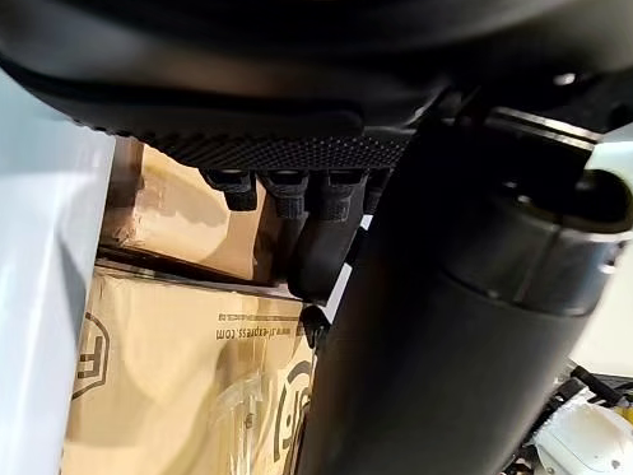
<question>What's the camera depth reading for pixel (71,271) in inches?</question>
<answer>4.2 in</answer>
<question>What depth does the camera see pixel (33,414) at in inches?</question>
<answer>3.8 in</answer>
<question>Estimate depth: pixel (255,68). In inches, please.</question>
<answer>2.1 in</answer>
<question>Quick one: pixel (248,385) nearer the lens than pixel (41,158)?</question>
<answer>No</answer>
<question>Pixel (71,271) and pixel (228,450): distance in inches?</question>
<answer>7.3 in</answer>
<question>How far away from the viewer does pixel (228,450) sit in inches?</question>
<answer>9.5 in</answer>
